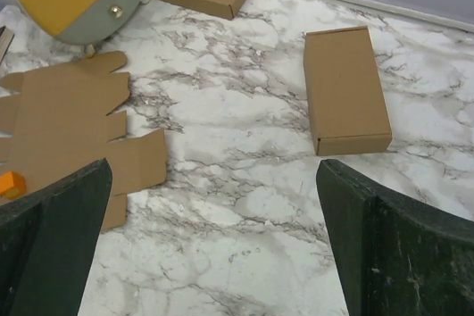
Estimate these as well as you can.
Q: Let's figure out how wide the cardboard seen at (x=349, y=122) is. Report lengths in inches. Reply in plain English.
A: Maybe 4 inches.
